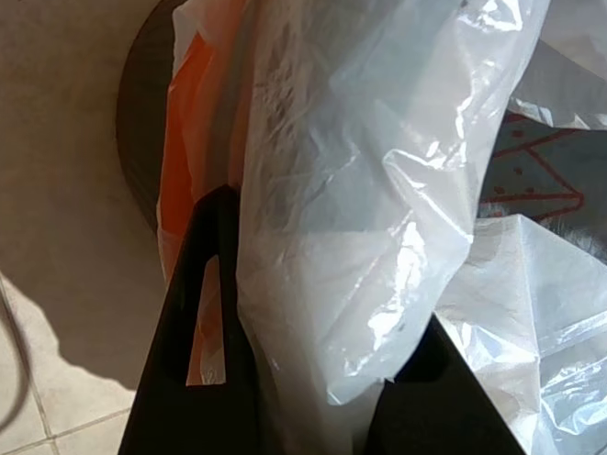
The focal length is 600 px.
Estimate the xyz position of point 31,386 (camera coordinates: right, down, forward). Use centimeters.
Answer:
(-16.3, 9.5, 33.7)

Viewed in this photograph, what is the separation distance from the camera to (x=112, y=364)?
14.21 inches

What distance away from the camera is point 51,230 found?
0.327 metres

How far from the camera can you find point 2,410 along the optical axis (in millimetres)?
331

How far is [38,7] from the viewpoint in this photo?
30.3 centimetres

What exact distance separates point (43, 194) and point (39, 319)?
74mm

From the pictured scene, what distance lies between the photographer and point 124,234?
350 mm

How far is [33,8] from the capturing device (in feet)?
0.990

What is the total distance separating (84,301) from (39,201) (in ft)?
0.217

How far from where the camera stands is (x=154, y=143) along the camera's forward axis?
335 millimetres

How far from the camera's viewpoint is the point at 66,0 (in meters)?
0.309

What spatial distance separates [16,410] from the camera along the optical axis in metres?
0.335

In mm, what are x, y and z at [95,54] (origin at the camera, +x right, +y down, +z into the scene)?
(-118, -97, 322)

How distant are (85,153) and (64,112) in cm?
2.6

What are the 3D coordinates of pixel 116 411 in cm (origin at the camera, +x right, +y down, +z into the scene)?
(-12.1, 11.7, 36.8)
